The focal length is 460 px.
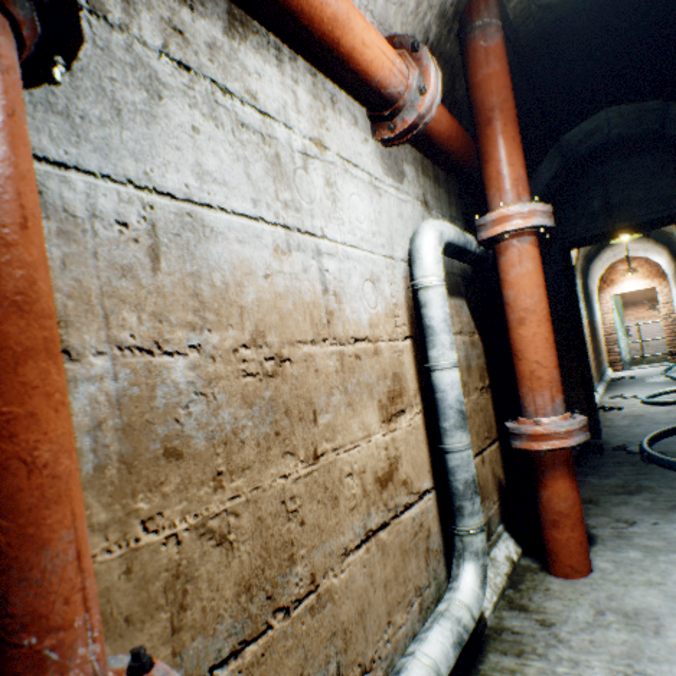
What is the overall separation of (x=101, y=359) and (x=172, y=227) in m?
0.34

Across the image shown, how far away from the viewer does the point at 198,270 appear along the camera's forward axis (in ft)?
3.45

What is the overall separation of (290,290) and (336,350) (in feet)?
0.86

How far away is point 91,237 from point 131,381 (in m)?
0.27

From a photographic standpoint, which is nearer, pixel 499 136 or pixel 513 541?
pixel 499 136

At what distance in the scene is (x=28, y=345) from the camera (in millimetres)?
548

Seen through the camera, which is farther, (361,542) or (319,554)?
(361,542)

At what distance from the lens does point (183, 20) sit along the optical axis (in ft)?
3.80

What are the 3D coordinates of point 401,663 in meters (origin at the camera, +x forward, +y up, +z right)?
(1.33, -0.98, 0.19)

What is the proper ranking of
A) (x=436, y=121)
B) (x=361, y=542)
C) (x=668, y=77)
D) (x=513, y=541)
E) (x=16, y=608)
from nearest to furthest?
(x=16, y=608)
(x=361, y=542)
(x=436, y=121)
(x=513, y=541)
(x=668, y=77)

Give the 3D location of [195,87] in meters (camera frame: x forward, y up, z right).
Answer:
(1.15, 0.60, -0.34)

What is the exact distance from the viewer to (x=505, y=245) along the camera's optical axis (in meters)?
2.30

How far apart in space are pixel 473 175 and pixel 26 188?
8.23 feet

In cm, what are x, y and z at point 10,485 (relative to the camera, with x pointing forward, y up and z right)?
(50, -16, -36)

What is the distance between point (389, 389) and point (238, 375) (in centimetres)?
76

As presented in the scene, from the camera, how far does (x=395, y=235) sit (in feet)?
6.56

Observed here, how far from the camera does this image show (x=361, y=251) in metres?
1.71

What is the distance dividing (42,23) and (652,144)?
558 cm

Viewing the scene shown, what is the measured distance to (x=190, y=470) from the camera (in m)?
0.94

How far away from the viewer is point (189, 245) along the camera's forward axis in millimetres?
1045

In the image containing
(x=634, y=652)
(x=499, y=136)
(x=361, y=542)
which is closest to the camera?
(x=361, y=542)

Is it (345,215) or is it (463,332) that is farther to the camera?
(463,332)

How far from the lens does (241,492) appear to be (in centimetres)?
103
